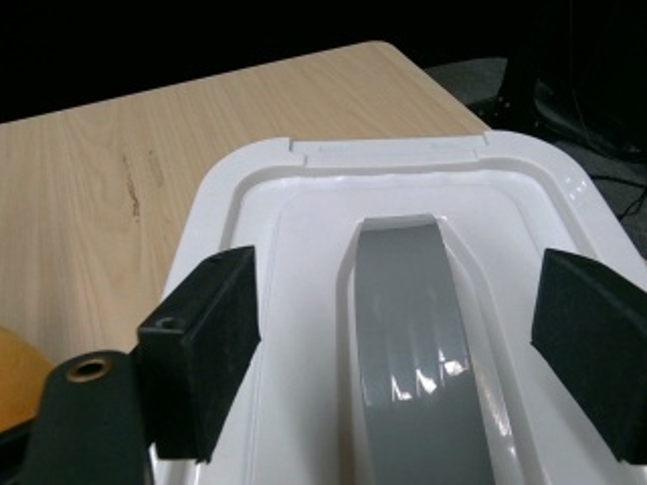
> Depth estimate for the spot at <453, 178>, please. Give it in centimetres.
~19.6 centimeters
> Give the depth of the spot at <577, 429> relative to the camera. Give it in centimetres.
~12.0 centimeters
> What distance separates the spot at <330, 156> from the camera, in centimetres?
~20.0 centimeters
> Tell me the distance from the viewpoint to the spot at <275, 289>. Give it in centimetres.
~15.8 centimeters
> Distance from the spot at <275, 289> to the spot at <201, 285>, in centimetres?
~7.9 centimeters
